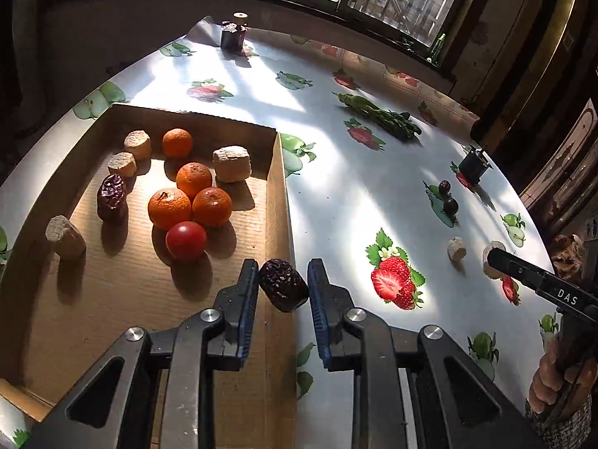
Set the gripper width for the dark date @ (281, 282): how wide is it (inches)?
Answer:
0.7
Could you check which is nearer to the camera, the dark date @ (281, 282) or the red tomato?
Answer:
dark date
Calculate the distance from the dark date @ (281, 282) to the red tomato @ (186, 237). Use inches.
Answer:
3.4
